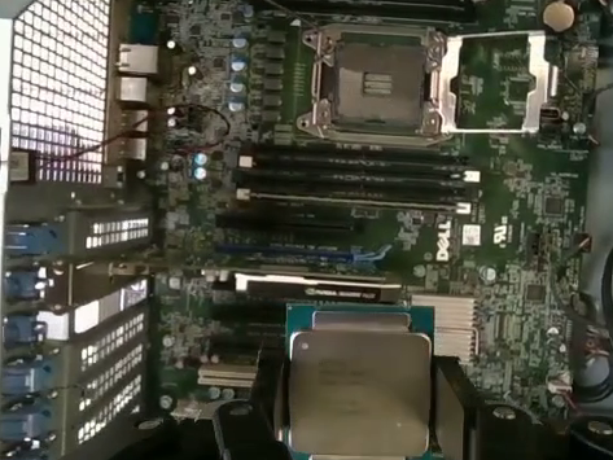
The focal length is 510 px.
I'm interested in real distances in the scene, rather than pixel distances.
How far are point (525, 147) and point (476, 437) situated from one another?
273 millimetres

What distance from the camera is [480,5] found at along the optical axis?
12.89 inches

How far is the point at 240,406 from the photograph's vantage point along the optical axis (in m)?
0.118

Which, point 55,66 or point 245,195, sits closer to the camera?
point 55,66

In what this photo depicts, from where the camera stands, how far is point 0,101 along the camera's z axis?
0.192 metres

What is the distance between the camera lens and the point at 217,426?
10.8 centimetres

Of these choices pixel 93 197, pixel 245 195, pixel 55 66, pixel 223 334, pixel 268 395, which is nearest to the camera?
pixel 268 395

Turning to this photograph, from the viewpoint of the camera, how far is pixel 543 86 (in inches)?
11.69

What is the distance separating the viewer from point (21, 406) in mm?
229

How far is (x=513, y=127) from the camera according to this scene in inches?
13.07

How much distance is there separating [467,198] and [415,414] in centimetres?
19.7

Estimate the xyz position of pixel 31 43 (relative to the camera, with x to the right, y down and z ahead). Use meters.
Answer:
(-0.122, -0.083, 0.228)

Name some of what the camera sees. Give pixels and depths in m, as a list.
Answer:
- chip (358,389): 0.156 m
- socket (373,83): 0.332 m

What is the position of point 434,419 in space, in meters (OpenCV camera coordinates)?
(0.039, 0.058, 0.156)

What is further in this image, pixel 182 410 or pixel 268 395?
pixel 182 410

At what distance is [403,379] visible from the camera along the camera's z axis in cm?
15.5

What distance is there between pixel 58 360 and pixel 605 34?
386 millimetres

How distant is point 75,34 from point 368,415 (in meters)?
0.236
